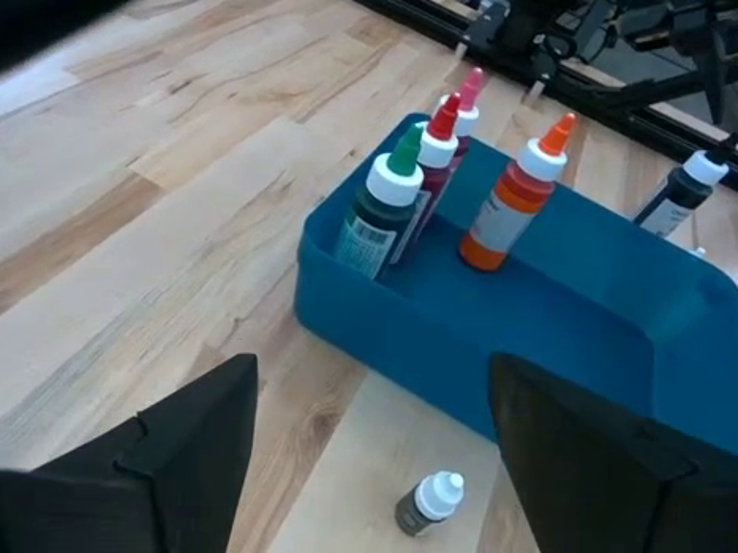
<question>Which image half, left or right, should the arm drop a lid in so it is on the other side from the orange bottle seen at (525,184)?
A. left
B. right</question>
<answer>A</answer>
<question>After a horizontal flip of this photo, the red-tipped bottle seen at (438,150) would be on which side of the gripper: left or right?
A. right
B. left</question>
<answer>B</answer>
<question>Compared with the spot now at the image centre, does the orange bottle seen at (525,184) slip out of the picture earlier or later when the camera turns right?
A. earlier
B. later</question>
<answer>B</answer>
